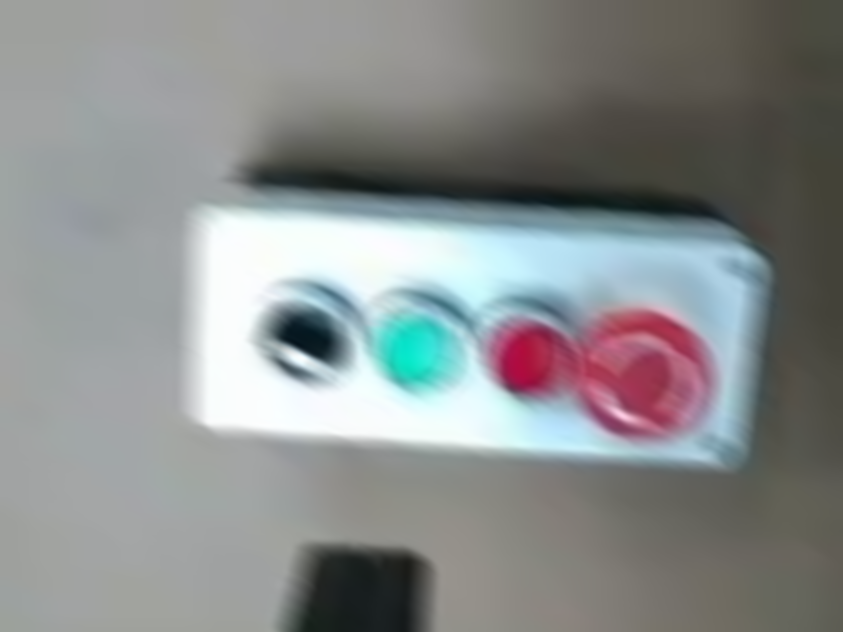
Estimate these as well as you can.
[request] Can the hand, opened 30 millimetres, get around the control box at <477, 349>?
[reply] no
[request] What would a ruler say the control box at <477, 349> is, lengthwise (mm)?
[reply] 171 millimetres
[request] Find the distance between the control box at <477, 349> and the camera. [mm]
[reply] 372 millimetres
